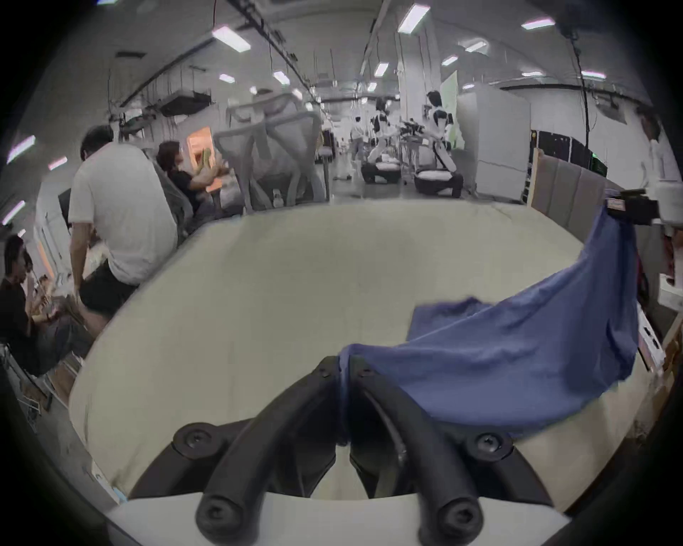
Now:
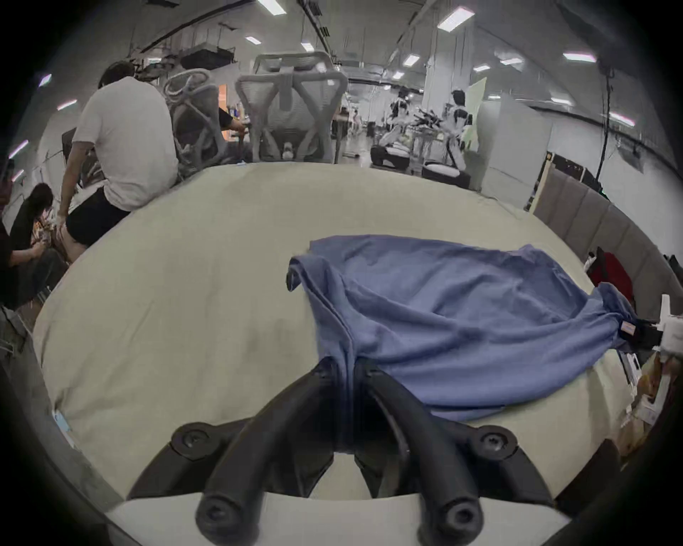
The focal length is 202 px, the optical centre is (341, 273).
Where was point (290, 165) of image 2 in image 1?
[282, 213]
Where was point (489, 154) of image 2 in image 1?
[476, 148]
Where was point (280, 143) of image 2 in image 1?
[268, 191]
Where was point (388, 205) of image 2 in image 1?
[383, 248]
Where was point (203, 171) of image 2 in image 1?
[201, 230]
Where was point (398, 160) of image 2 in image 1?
[389, 175]
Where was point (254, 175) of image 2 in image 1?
[249, 231]
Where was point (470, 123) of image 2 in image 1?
[451, 122]
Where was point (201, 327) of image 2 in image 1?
[230, 414]
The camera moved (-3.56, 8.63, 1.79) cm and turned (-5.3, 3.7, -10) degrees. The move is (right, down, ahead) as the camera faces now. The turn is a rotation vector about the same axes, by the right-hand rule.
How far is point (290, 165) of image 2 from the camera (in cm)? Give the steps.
Same point in image 1: (282, 213)
Lens distortion: too large to triangulate
Depth by eye ≈ 82.2 cm
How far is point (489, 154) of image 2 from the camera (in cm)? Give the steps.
Same point in image 1: (476, 148)
Lens distortion: too large to triangulate
Depth by eye ≈ 208.9 cm
